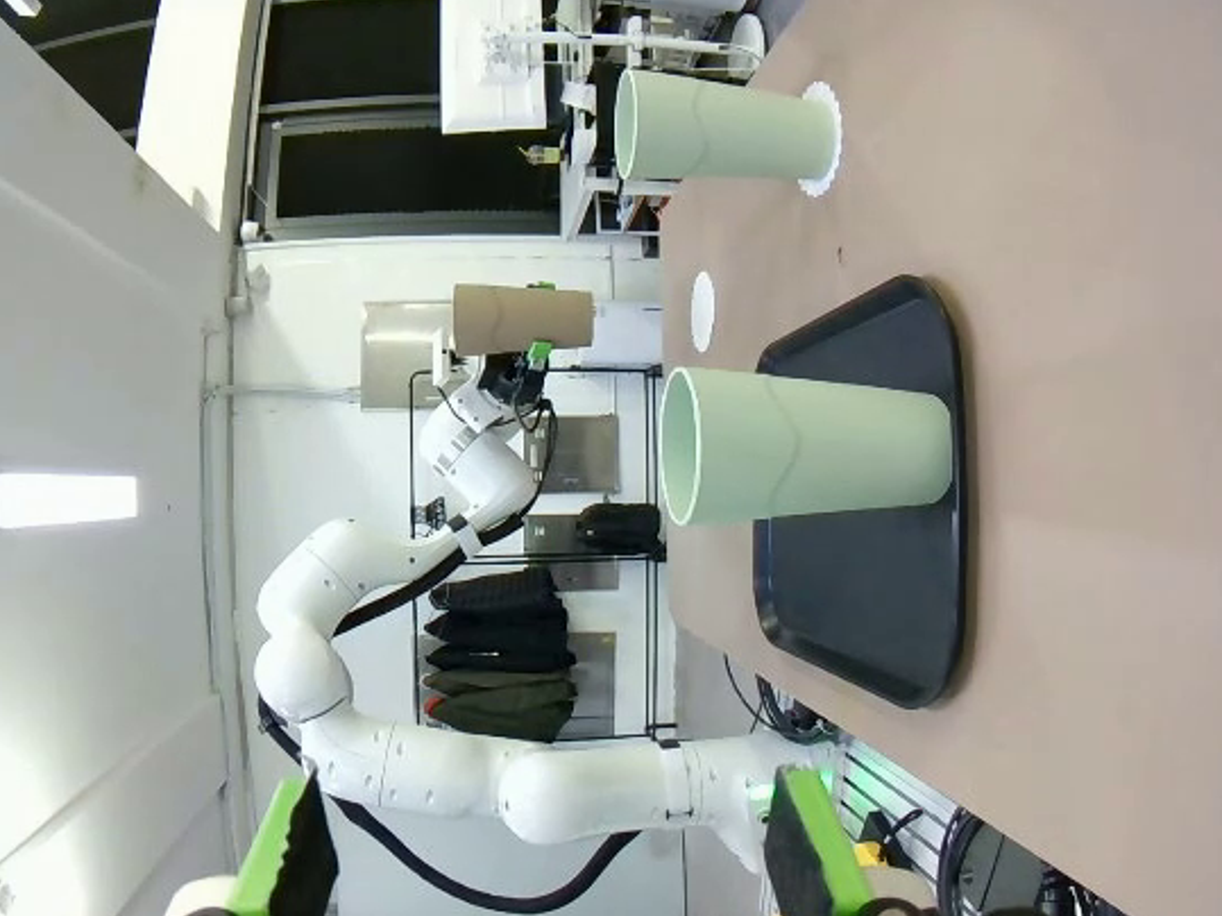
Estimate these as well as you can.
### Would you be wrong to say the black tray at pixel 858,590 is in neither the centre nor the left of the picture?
no

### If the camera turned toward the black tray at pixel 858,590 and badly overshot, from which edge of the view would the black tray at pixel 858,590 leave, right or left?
left

